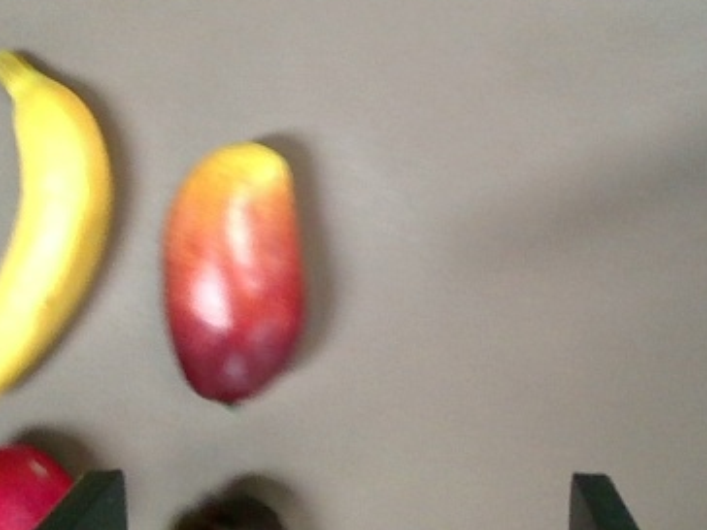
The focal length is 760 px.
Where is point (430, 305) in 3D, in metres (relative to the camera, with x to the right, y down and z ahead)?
(0.038, 0.020, 0.372)

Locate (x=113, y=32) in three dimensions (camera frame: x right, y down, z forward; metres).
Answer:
(-0.120, -0.117, 0.377)

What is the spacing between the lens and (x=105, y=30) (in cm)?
37.8

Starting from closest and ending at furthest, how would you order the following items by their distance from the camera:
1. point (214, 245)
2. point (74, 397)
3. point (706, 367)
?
point (214, 245)
point (706, 367)
point (74, 397)

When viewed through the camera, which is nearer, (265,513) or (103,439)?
(265,513)

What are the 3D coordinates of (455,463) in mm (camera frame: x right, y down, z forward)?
(52, 100, 385)

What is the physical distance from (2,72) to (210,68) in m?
0.102

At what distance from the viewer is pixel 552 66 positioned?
1.116 ft

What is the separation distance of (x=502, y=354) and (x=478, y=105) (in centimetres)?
12.1

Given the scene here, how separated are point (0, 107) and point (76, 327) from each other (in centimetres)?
12.1

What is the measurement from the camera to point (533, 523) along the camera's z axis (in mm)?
383

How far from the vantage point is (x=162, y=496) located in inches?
16.55

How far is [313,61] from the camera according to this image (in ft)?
1.184

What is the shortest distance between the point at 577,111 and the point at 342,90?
0.366 ft

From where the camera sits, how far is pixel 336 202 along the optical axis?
0.372 metres

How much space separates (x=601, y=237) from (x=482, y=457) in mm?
125

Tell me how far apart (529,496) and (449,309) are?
104 mm

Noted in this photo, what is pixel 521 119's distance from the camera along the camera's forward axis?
0.347 meters

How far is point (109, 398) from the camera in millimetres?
416

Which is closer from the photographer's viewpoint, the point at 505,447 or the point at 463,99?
the point at 463,99

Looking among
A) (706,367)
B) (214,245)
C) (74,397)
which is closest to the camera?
(214,245)

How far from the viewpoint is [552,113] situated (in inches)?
13.54

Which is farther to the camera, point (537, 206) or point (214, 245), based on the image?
point (537, 206)
